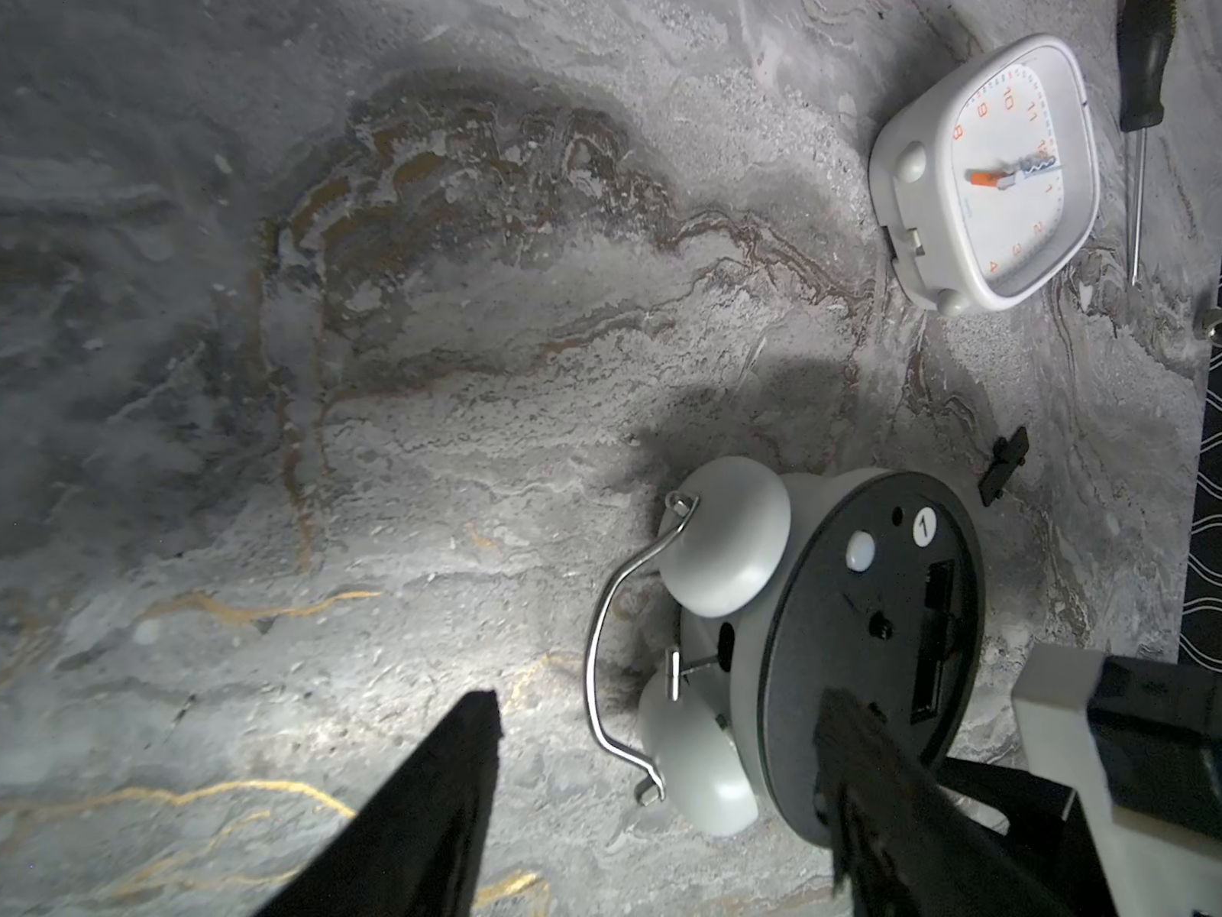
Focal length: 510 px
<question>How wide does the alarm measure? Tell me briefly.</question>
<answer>I'd say 101 millimetres.</answer>
